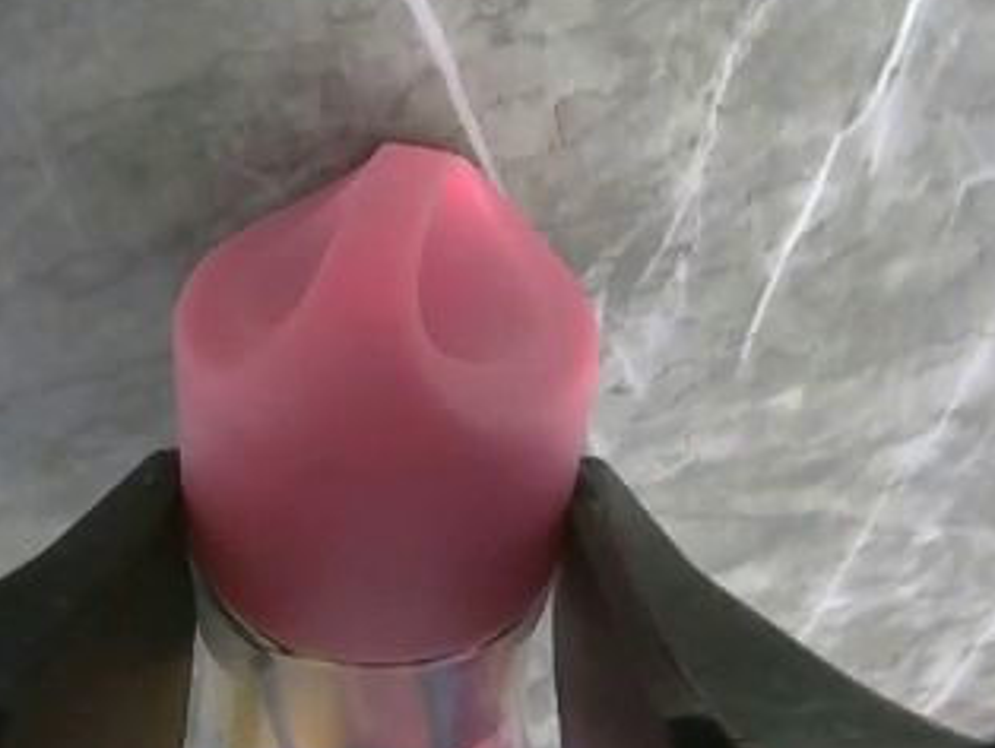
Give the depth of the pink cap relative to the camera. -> approximately 112 mm
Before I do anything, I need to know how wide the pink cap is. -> approximately 40 mm
